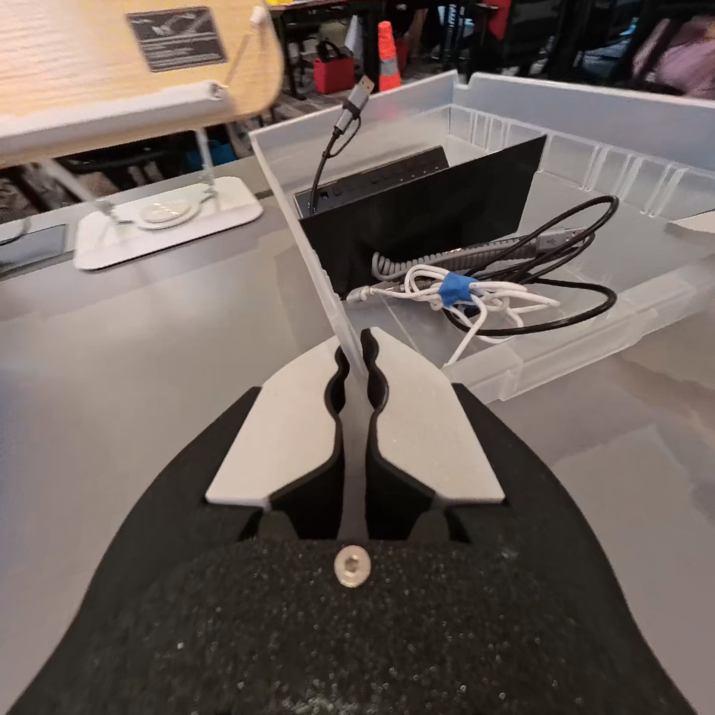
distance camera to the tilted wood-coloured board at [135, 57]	26.1cm.
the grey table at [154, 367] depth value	24.6cm.
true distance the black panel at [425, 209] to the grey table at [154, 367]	24.8cm.
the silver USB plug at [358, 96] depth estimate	26.1cm.
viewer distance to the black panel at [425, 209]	22.1cm.
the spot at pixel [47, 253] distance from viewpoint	37.6cm.
